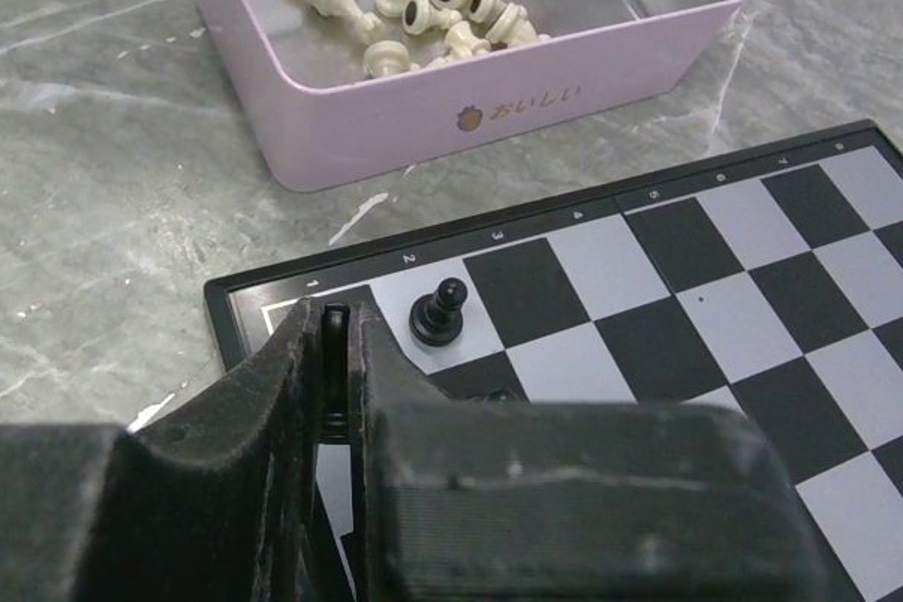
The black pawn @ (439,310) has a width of 1.5cm.
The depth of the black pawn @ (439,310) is 18.0cm.
